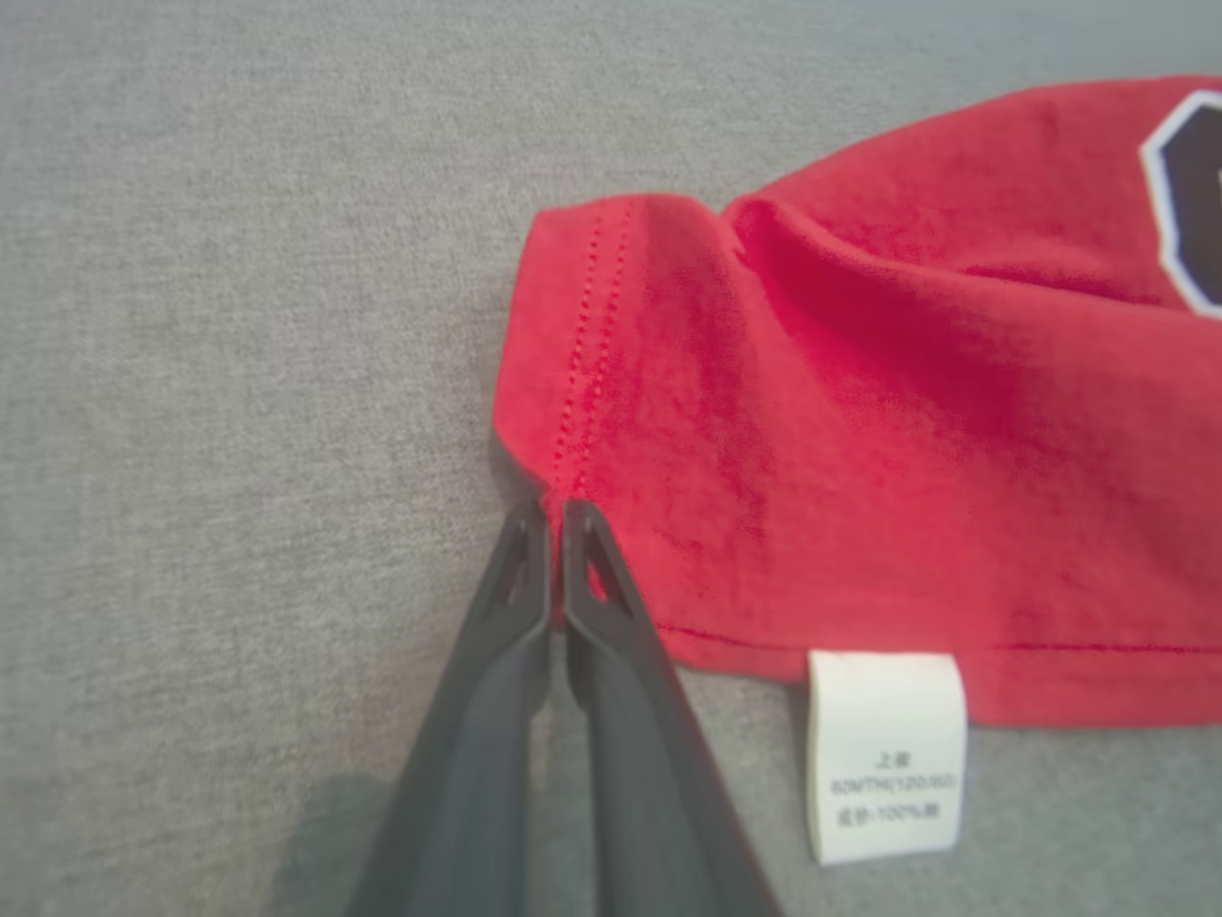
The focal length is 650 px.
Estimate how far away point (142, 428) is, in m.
0.104
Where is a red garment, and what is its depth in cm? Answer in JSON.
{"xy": [968, 406], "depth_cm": 11.3}
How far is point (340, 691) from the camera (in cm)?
9.3
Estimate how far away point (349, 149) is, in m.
0.146
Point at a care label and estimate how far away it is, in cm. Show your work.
Position in the image: (886, 718)
Opposite edges: (885, 856), (888, 653)
Size in the image = sqrt((888 - 885)^2 + (856 - 653)^2) = 203 px
Physical size ≈ 3.2 cm
Distance from the camera = focal length * physical size / size in the image = 650 * 3.2 / 203 = 10.2 cm
